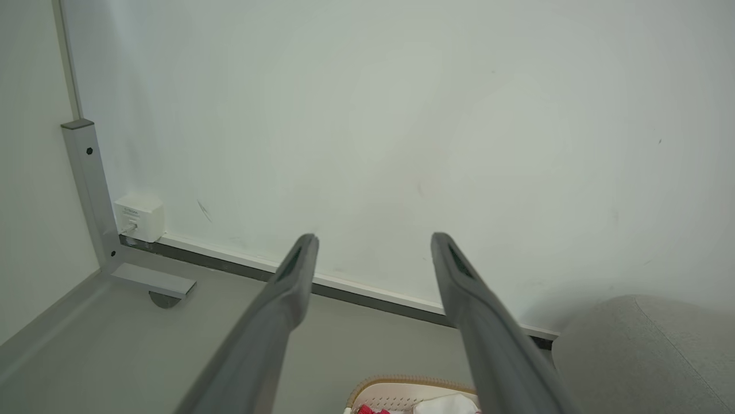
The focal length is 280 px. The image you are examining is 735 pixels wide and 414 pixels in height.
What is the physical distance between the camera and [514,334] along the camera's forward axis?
6.3cm

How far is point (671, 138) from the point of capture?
0.508 m

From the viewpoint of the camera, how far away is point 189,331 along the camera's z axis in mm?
592

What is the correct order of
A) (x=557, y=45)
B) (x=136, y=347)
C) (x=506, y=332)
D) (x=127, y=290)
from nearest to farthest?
(x=506, y=332), (x=557, y=45), (x=136, y=347), (x=127, y=290)

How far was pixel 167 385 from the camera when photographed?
0.497 metres

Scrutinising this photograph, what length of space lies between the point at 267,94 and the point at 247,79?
44 millimetres

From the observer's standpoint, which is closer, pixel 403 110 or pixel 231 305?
pixel 403 110

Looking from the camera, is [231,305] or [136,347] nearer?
[136,347]

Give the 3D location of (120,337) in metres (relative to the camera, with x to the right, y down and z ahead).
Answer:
(-0.500, 0.240, 0.540)

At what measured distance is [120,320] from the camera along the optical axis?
1.867 ft

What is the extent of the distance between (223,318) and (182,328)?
3.19 inches

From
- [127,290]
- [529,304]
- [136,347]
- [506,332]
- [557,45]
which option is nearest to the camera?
[506,332]

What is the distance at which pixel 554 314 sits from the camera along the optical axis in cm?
75.5

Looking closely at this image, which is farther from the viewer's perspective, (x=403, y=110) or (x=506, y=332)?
(x=403, y=110)

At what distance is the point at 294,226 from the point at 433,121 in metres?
0.389

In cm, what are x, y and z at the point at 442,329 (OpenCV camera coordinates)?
(20.9, 31.0, 78.0)

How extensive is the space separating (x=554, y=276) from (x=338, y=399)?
58.8 cm

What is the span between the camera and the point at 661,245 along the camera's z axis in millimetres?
622

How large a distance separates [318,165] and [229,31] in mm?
284

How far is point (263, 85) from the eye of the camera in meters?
0.525

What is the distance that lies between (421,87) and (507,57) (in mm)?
152

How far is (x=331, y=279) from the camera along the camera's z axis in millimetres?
742

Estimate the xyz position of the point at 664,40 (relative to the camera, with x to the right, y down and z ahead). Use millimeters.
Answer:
(501, -302, 435)
